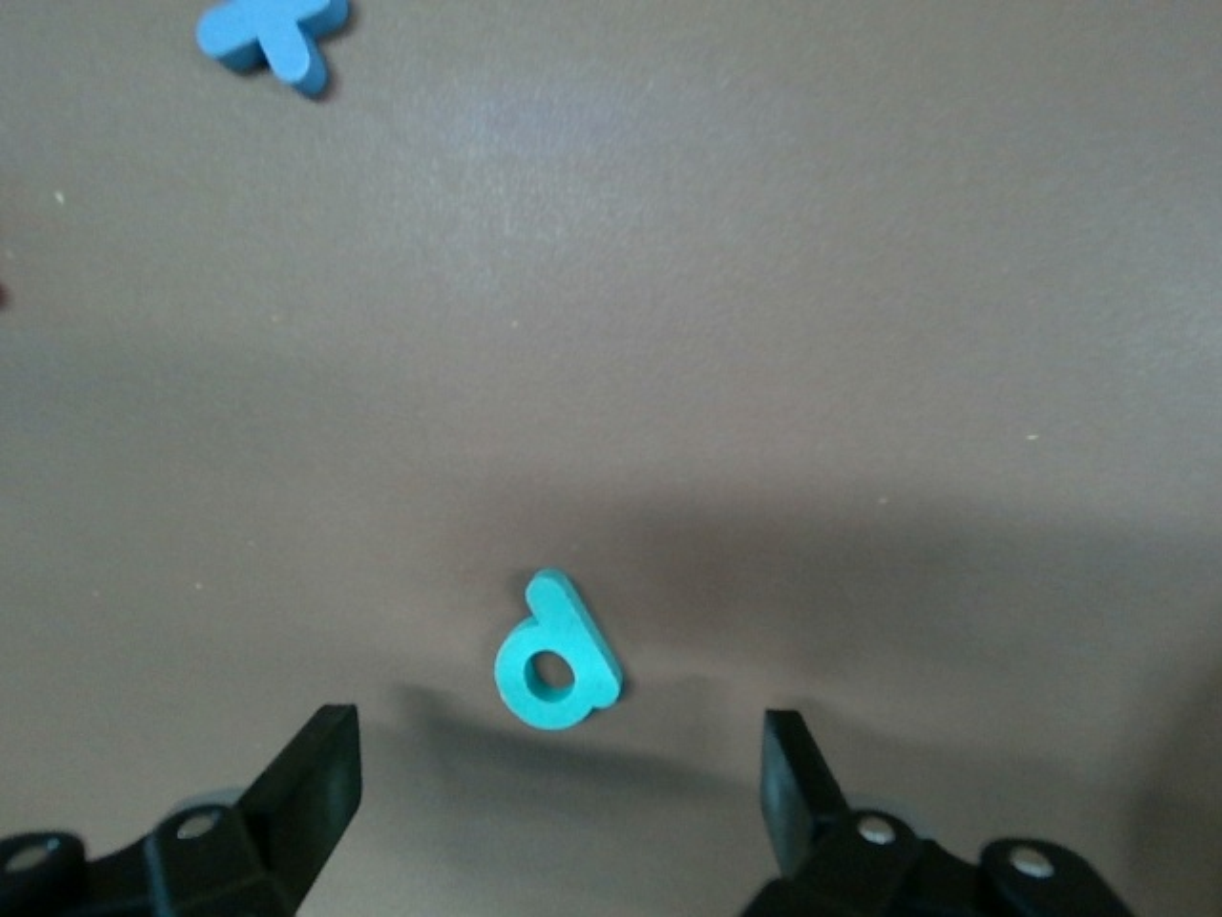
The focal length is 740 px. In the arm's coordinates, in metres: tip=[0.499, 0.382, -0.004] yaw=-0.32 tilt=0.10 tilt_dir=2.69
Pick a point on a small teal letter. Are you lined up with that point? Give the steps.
Small teal letter: pixel (558, 629)
Going straight down, the gripper lands at: (567, 730)
Offset right in the picture ~ 0.000 m
Offset up in the picture ~ 0.025 m
Picture right, in the arm's axes = (cos(yaw), sin(yaw)) = (cos(-0.32), sin(-0.32)) = (0.949, -0.315)
Picture up, in the arm's axes = (-sin(yaw), cos(yaw)) = (0.315, 0.949)
Move = offset right * picture right + offset up * picture up = 0.000 * (0.949, -0.315) + 0.025 * (0.315, 0.949) = (0.008, 0.024) m
Target = tip + move = (0.499, 0.382) + (0.008, 0.024) = (0.507, 0.406) m
Distance to move = sqrt(0.008**2 + 0.024**2) = 0.025 m
Lined up (within 0.02 m)? 0.025 >= 0.02, so no
